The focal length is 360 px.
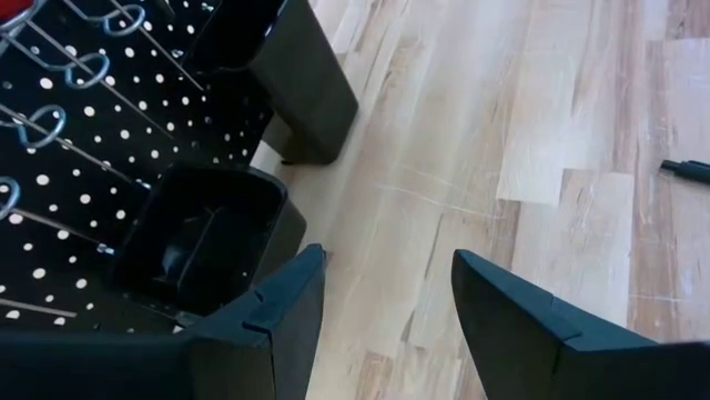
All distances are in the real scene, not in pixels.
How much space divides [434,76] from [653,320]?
264mm

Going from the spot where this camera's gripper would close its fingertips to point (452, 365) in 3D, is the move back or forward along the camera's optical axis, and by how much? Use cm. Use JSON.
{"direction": "forward", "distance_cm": 13.0}

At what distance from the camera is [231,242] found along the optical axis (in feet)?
0.959

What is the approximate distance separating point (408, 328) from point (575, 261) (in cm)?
12.2

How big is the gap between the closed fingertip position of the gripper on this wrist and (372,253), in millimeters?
188

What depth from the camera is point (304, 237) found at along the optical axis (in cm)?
32.9

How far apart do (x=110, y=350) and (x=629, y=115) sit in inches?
13.27

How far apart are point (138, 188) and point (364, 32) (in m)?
0.304

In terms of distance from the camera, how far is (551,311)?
0.067 m

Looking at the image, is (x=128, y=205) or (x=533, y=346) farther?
(x=128, y=205)

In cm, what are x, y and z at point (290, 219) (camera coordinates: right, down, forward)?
(-4.5, 1.1, 23.9)

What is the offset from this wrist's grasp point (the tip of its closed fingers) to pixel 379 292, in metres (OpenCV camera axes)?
(0.006, 0.050, 0.170)

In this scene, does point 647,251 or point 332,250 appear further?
point 332,250

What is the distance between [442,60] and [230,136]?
0.728 feet

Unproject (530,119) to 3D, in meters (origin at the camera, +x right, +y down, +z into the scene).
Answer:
(0.143, -0.069, 0.297)

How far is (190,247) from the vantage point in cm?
28.8

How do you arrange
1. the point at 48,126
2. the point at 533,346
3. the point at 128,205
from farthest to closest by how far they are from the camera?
the point at 128,205
the point at 48,126
the point at 533,346

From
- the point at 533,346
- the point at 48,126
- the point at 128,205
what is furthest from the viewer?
the point at 128,205

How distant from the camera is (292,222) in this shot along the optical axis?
0.242 m

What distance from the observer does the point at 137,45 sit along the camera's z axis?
255 millimetres

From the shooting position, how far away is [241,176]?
25.0 cm

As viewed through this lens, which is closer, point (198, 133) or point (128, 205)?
point (128, 205)

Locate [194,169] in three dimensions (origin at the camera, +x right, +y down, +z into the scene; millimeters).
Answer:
(-123, -25, 269)

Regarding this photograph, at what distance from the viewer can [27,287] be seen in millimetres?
211

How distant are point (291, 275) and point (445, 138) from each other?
264 mm

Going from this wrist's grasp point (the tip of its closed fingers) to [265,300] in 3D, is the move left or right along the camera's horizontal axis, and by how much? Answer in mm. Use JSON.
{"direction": "left", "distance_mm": 28}

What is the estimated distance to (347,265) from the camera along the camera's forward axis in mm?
301
